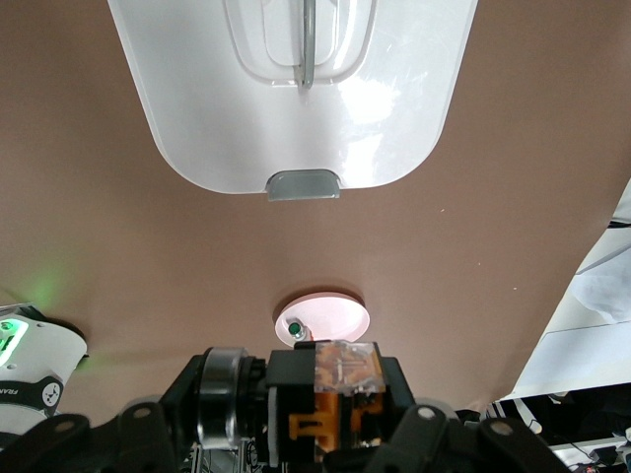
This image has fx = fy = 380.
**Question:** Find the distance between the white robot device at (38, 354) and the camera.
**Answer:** Estimated at 63.7 centimeters.

